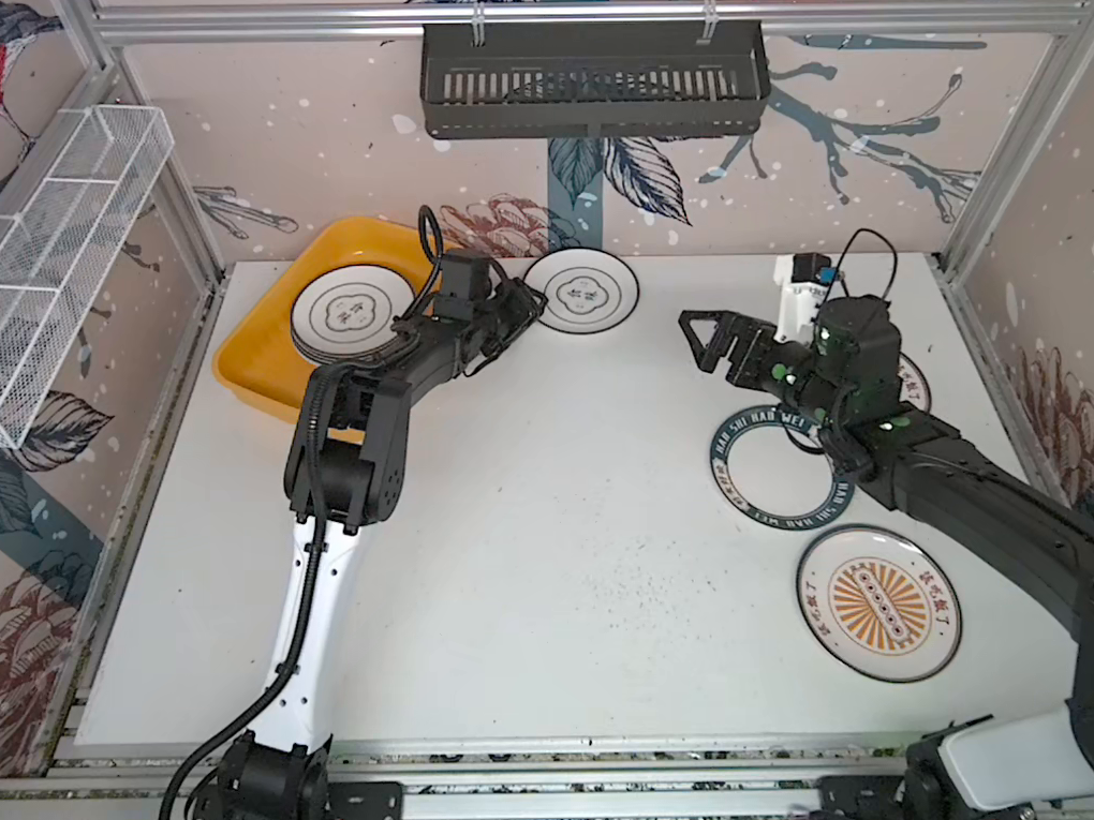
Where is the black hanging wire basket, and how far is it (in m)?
(527, 82), 1.071 m
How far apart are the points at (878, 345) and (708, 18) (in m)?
0.479
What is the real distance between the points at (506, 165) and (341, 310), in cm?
32.0
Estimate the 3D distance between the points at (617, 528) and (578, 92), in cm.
58.0
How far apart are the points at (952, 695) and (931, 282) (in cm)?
62.4
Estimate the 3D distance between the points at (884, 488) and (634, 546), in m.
0.366
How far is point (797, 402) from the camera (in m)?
0.729
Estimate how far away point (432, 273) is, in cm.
94.4
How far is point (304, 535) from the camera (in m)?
0.676
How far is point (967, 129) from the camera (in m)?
1.078
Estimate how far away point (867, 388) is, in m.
0.660
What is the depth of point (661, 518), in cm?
95.4
